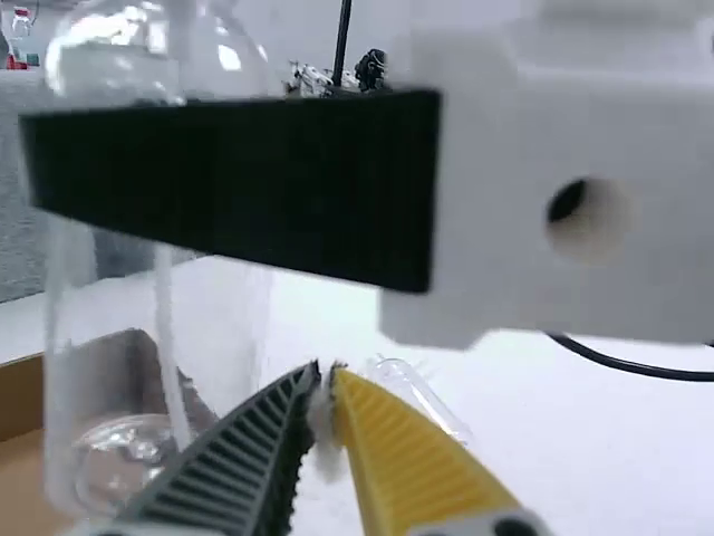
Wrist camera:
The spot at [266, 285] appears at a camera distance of 0.587 metres.
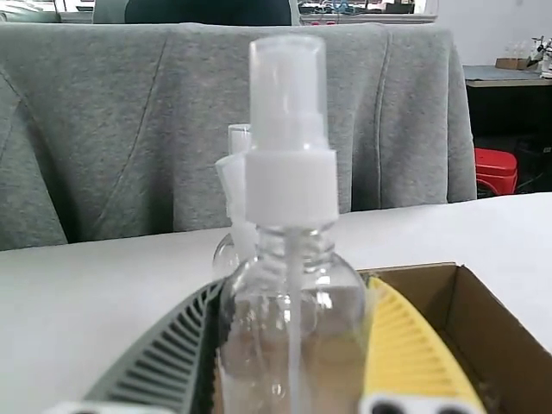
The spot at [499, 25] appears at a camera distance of 2.170 metres.
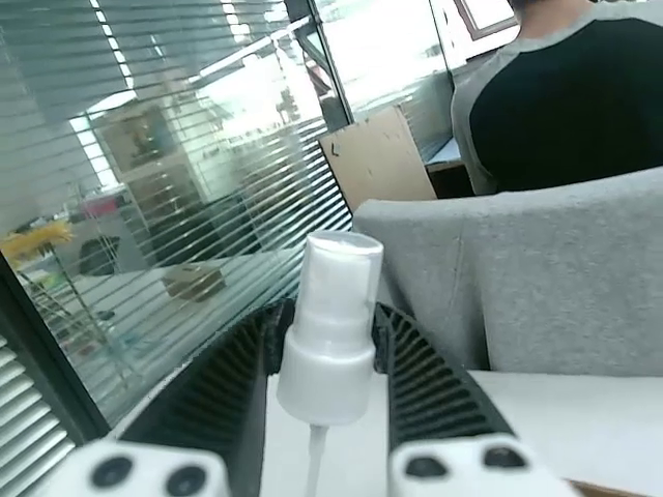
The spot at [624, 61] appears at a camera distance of 0.579 metres.
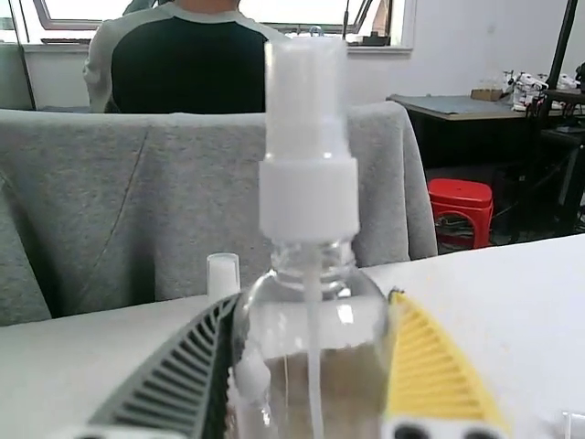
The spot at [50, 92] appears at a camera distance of 2.173 metres.
